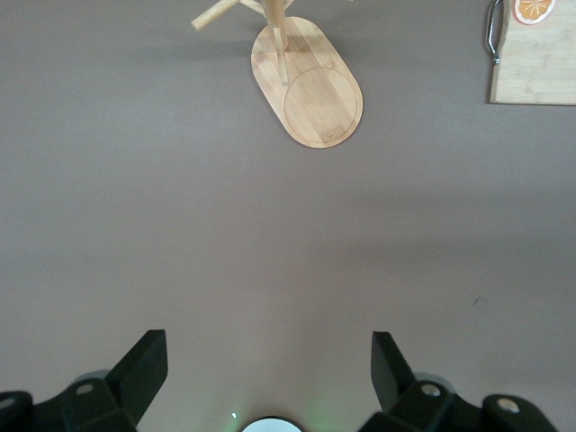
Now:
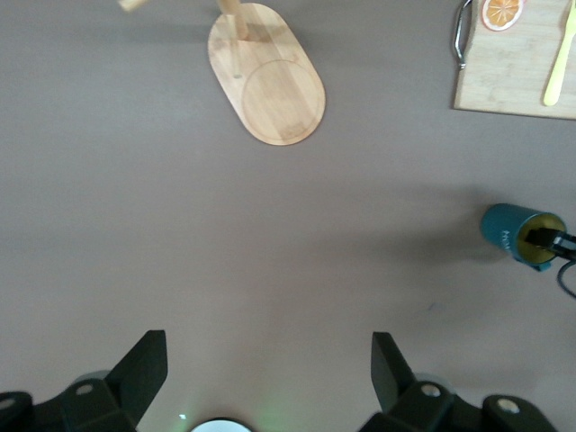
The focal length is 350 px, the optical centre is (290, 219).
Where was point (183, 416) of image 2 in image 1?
[234, 415]
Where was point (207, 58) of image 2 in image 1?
[250, 70]
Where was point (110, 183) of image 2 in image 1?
[163, 191]
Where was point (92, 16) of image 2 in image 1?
[145, 40]
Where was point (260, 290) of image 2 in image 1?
[306, 289]
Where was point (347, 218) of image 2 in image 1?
[388, 215]
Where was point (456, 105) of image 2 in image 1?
[492, 100]
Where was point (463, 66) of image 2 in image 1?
[497, 61]
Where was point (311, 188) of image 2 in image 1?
[352, 188]
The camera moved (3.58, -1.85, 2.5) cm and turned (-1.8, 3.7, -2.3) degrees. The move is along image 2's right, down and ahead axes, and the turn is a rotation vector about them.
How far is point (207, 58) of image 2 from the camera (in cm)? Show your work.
Same point in image 1: (250, 70)
Lens distortion: small
Corrected for the turn = (250, 70) rotated by (1.8, -3.7, 2.3) degrees = (233, 53)
Parallax in x = 233 − 207 = 26 px
Pixels from centre = 233 − 290 = -57 px
Depth = (focal length × move right − pixels from centre × move ahead) ÷ parallax = (350 × 3.58 − (-57) × 2.5) ÷ 26 = (1253 − (-142.5)) ÷ 26 = 1395.5 ÷ 26 = 53.7 cm
